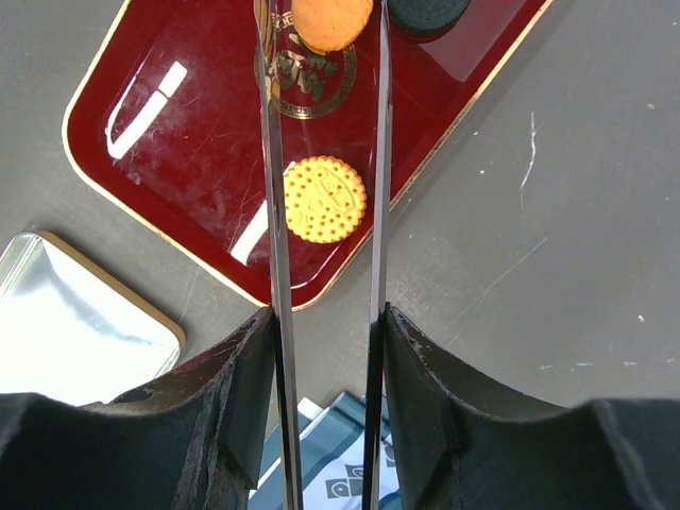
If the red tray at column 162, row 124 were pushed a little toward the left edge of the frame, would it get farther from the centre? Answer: yes
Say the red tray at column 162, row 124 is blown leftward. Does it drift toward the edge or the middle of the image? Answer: the edge
